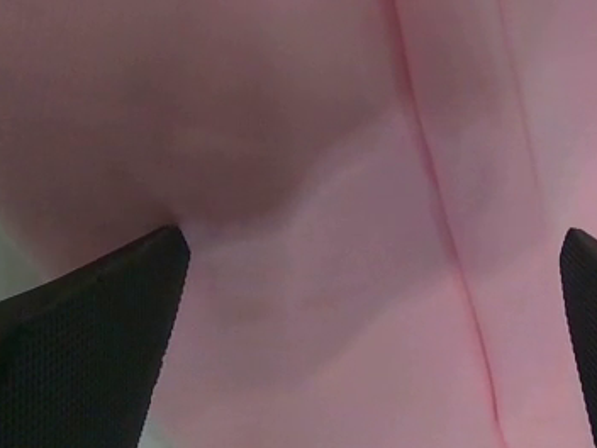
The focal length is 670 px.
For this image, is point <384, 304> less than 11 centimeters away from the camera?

No

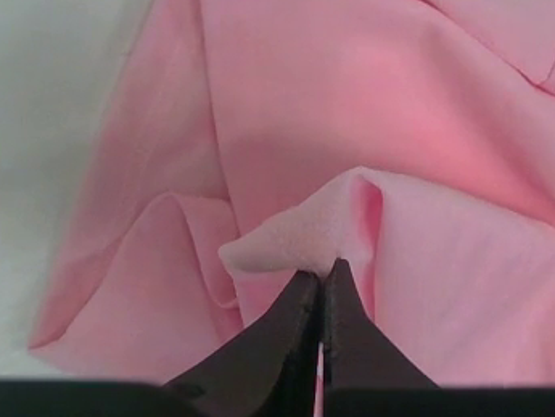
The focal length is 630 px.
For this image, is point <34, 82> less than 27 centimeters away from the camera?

Yes

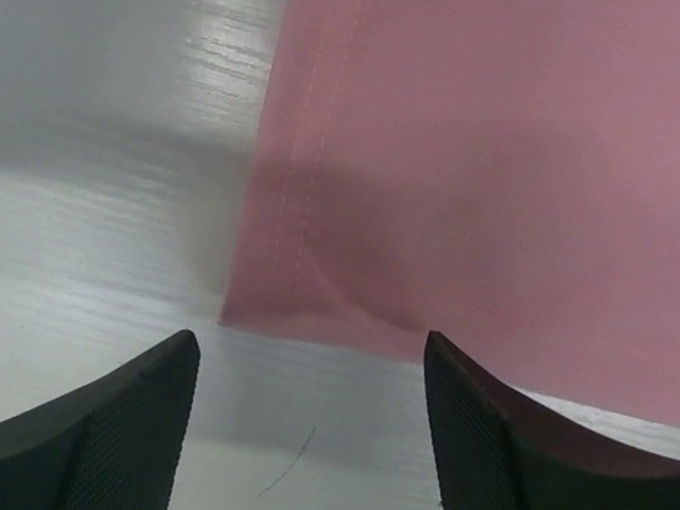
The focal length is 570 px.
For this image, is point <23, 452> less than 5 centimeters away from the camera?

No

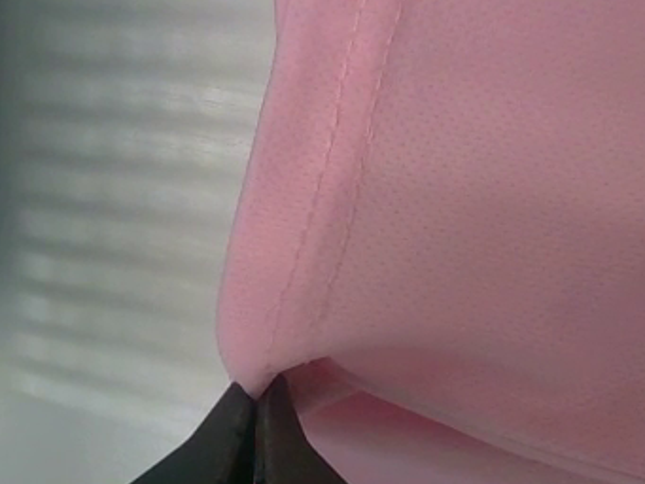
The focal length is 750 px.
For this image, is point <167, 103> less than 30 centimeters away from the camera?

Yes

